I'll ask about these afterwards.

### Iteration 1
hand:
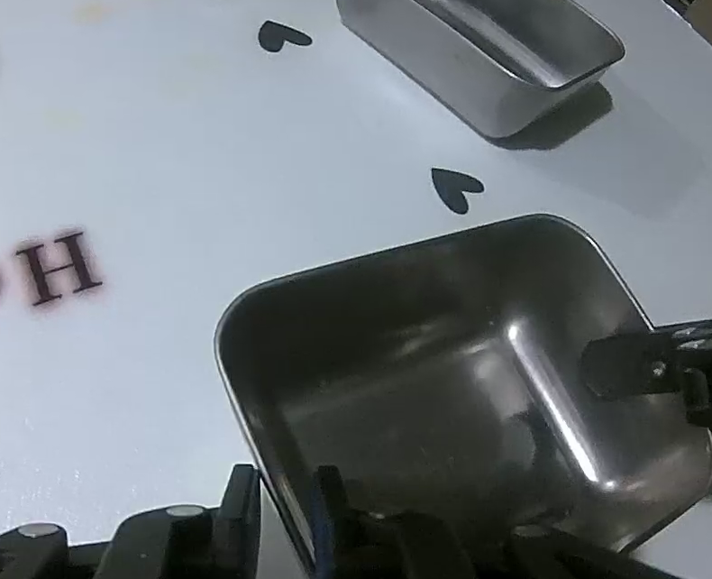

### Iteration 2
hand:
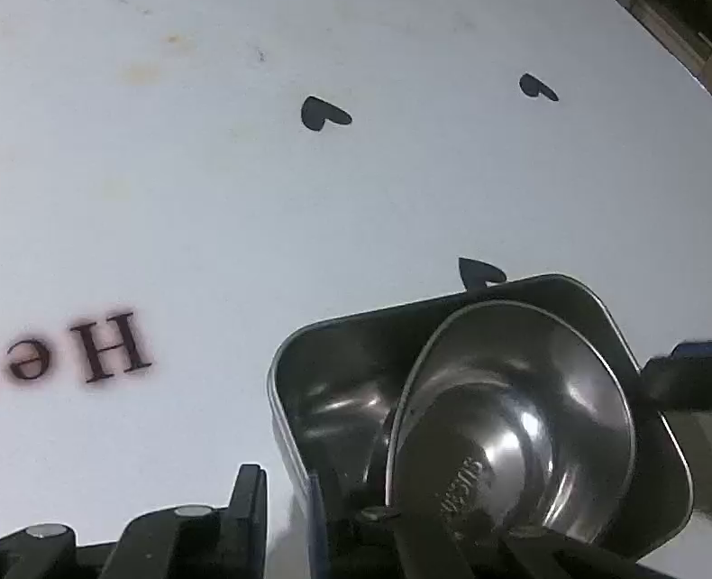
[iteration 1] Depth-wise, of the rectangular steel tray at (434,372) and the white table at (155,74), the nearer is the rectangular steel tray.
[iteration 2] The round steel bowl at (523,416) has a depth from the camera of 0.183m.
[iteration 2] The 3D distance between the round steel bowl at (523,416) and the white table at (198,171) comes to 0.182m.
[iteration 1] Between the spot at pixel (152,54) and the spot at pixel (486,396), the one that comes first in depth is the spot at pixel (486,396).
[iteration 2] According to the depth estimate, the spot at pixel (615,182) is 0.381m from the camera.
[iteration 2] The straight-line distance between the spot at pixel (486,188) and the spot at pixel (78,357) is 0.215m.
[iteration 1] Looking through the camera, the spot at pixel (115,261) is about 0.219m away.
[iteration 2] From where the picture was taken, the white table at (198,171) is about 0.292m away.
